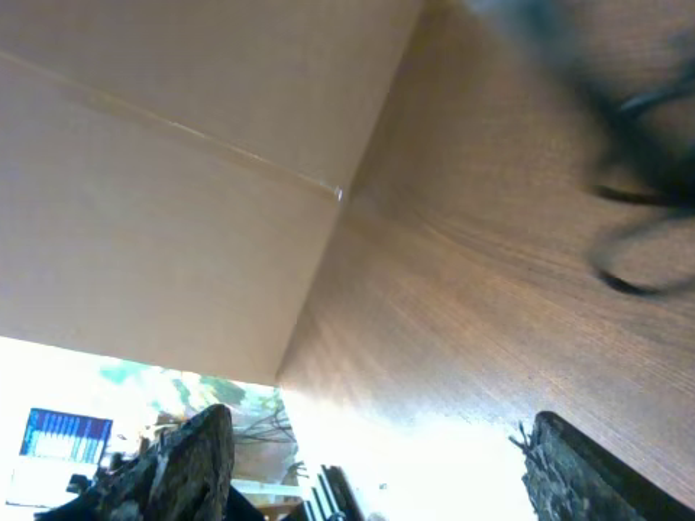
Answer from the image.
Q1. Depth to pixel column 103, row 139, please.
A1. 75.2 cm

Q2. I'm wondering how far pixel column 106, row 348 is from pixel column 424, row 264.
A2. 58.9 cm

Q3. How far into the scene is pixel column 598, row 113, counting from the camera?
A3. 37.7 cm

Q4. Find the depth of pixel column 106, row 348.
A4. 83.1 cm

Q5. What's the camera's distance to pixel column 553, row 26?
A5. 47.0 cm

